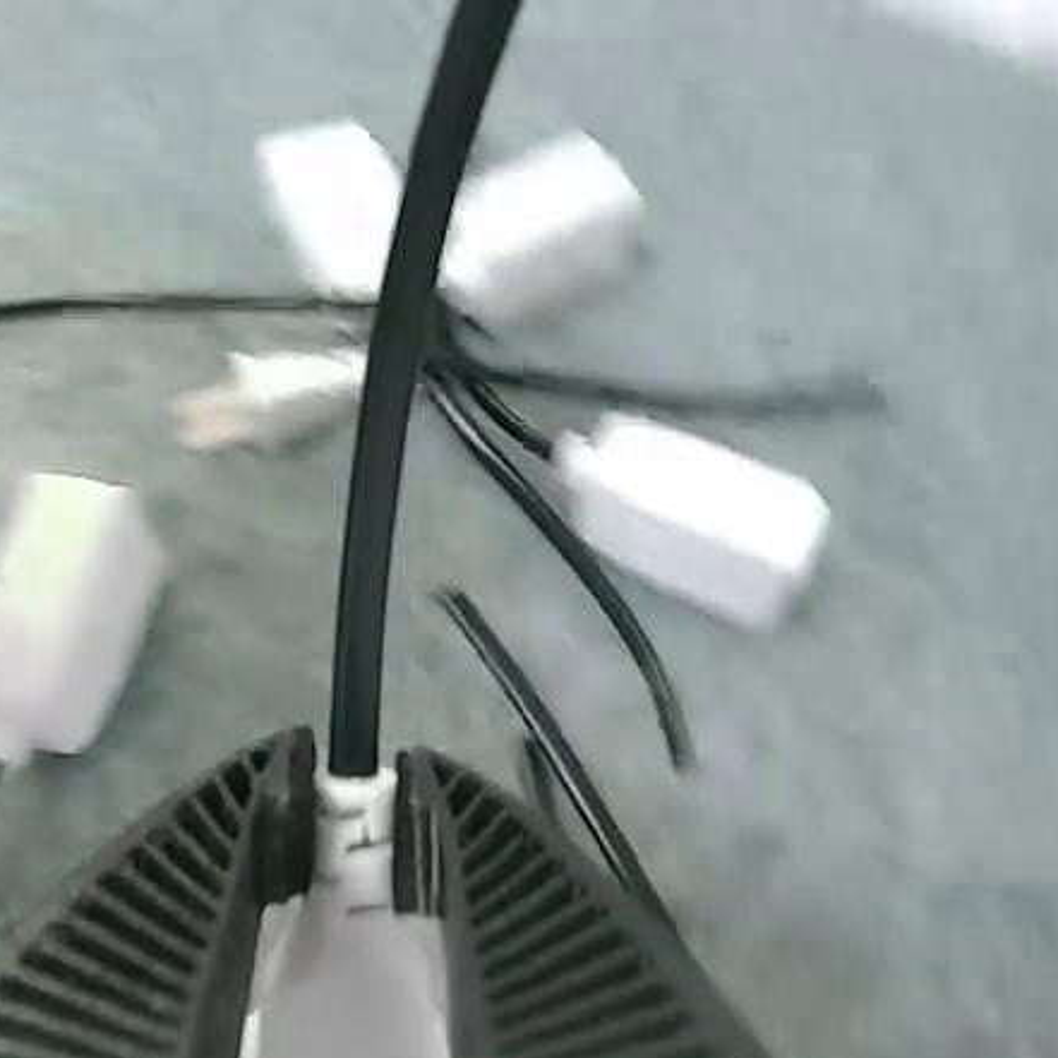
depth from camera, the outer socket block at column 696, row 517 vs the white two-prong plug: farther
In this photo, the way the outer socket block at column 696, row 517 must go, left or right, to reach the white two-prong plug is left.
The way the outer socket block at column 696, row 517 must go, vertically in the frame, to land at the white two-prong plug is down.
